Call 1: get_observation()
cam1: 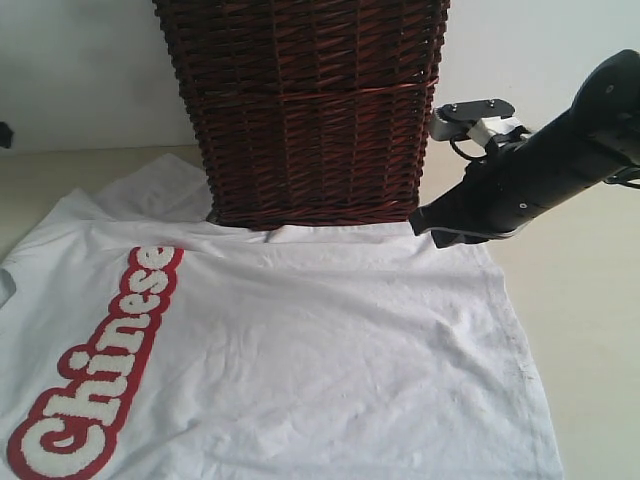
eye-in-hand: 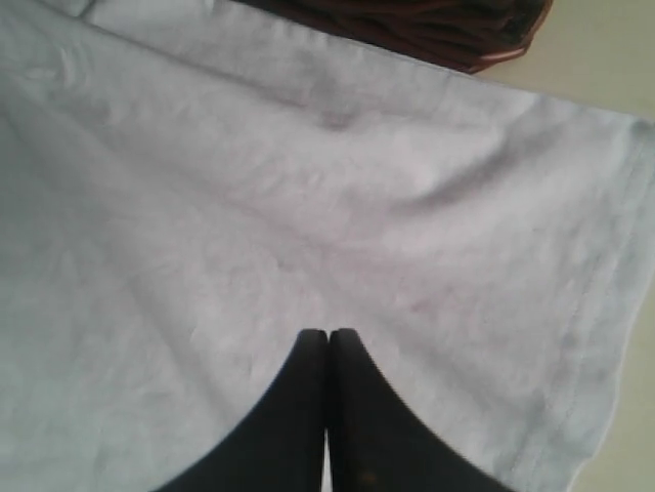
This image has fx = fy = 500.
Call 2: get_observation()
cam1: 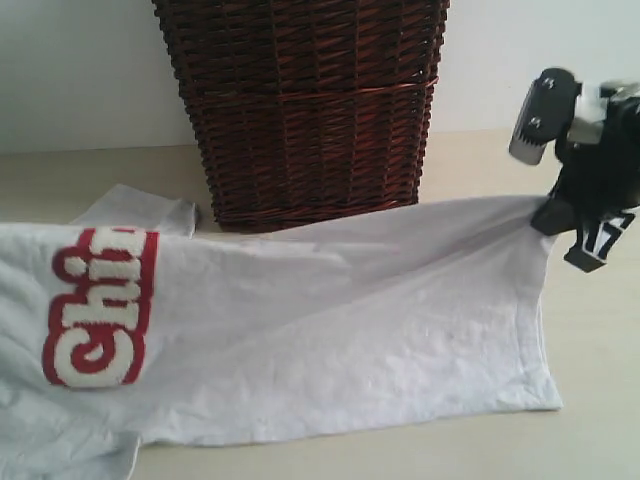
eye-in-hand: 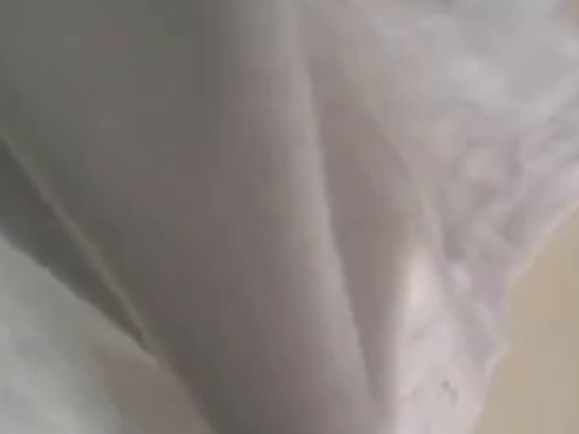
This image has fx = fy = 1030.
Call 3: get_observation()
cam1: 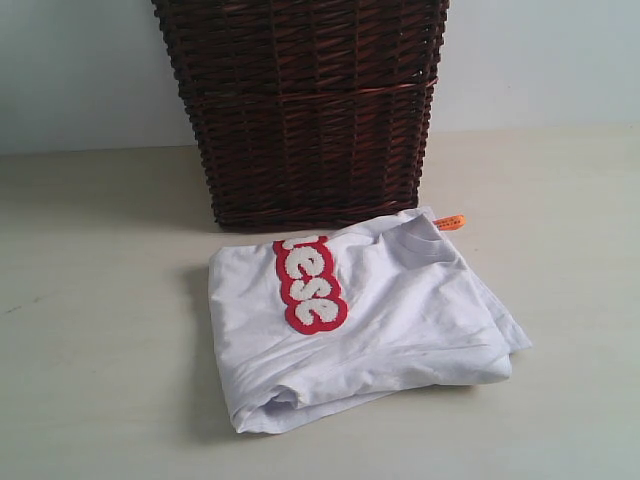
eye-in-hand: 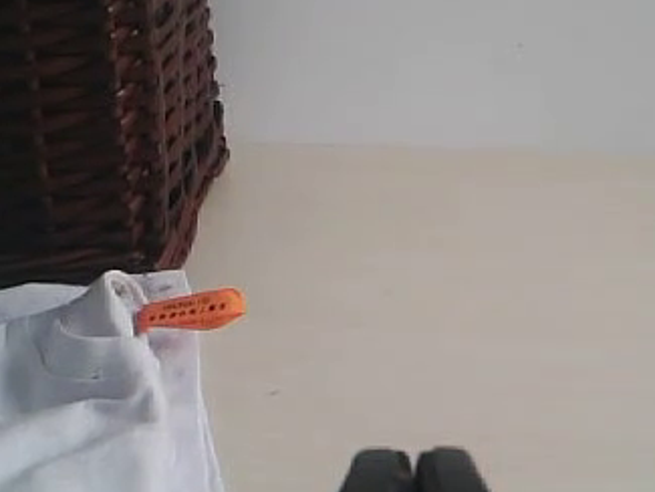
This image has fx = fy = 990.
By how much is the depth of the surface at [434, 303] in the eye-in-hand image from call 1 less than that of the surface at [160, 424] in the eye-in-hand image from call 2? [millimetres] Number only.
44
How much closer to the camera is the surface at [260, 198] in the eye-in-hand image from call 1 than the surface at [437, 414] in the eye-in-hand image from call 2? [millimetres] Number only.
43
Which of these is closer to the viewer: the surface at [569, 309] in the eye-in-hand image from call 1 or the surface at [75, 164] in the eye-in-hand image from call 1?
surface at [569, 309] in the eye-in-hand image from call 1
